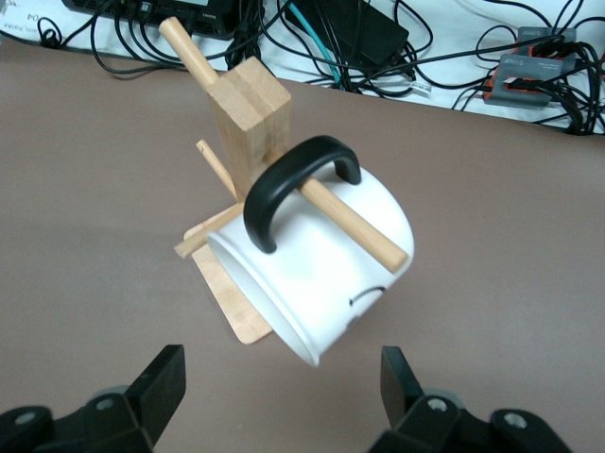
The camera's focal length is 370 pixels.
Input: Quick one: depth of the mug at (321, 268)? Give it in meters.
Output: roughly 0.178 m
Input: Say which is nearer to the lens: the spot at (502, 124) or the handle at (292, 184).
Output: the handle at (292, 184)
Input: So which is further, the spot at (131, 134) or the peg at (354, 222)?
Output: the spot at (131, 134)
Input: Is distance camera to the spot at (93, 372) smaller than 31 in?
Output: yes
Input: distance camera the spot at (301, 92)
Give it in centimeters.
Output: roughly 53.8 cm
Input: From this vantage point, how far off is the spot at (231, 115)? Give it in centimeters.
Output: roughly 14.1 cm
